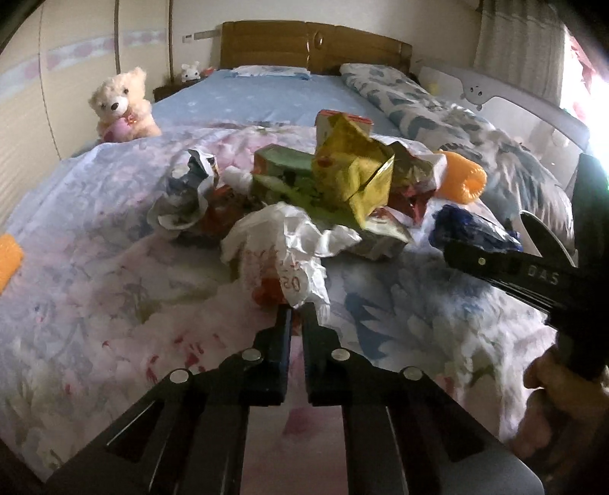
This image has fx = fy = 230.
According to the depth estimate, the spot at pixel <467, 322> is 137 mm from the camera.
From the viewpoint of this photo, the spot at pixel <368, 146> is 124 mm away.
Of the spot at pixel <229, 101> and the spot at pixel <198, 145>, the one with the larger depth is the spot at pixel <229, 101>.
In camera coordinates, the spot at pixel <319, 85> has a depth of 1210 mm.
